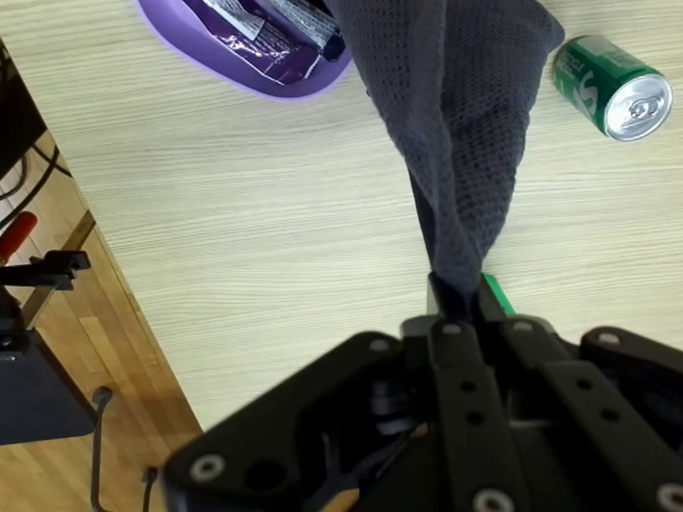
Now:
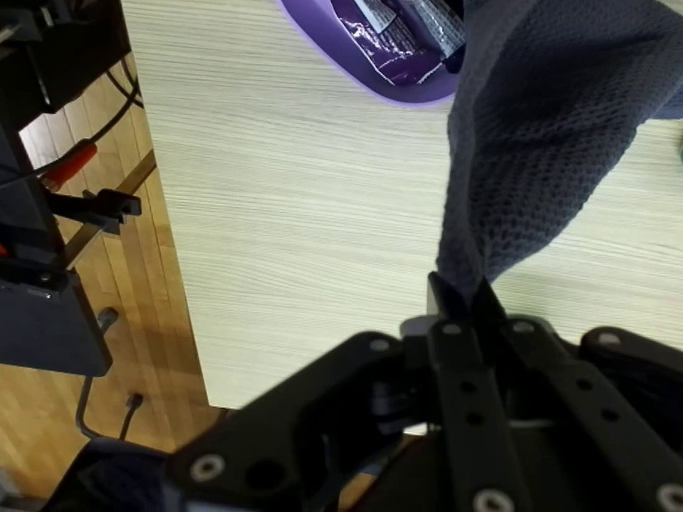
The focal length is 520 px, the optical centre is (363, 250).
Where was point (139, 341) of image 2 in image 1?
[139, 413]
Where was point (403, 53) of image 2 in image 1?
[281, 53]
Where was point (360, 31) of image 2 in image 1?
[236, 43]
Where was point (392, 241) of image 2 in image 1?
[330, 232]
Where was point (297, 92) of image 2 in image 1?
[201, 114]
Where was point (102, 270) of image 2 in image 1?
[85, 350]
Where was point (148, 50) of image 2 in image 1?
[56, 108]
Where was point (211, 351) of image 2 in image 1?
[195, 385]
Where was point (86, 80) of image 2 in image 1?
[12, 157]
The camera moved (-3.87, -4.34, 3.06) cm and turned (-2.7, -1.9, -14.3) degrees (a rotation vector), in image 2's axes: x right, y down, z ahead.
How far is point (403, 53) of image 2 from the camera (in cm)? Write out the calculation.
Match in image 1: (281, 53)
Lens distortion: small
Without the rotation = (281, 53) rotated by (2.7, 1.9, 14.3) degrees = (352, 13)
Disparity in x = 352 − 403 = -51 px
Pixels from centre = 352 − 363 = -11 px
Depth = (focal length × move right − pixels from centre × move ahead) / disparity = (520 × (-3.87) − (-11) × 3.06) / (-51) = (-2012.4 − (-33.66)) / (-51) = -1978.74 / (-51) = 38.8 cm
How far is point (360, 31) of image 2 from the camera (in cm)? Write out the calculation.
Match in image 1: (236, 43)
Lens distortion: small
Without the rotation = (236, 43) rotated by (2.7, 1.9, 14.3) degrees = (310, -8)
Disparity in x = 310 − 360 = -50 px
Pixels from centre = 310 − 363 = -53 px
Depth = (focal length × move right − pixels from centre × move ahead) / disparity = (520 × (-3.87) − (-53) × 3.06) / (-50) = (-2012.4 − (-162.18)) / (-50) = -1850.22 / (-50) = 37.0 cm
